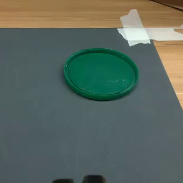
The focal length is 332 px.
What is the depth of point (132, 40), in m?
0.449
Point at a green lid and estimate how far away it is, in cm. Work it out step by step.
Position in the image: (102, 73)
Opposite edges: (63, 74), (138, 74)
Apparent span = 138 − 63 = 75 px
Real span ≈ 8.7 cm
Depth = focal length × real span / apparent span = 332 × 8.7 / 75 = 38.5 cm
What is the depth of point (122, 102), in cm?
35.8
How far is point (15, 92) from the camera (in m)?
0.364
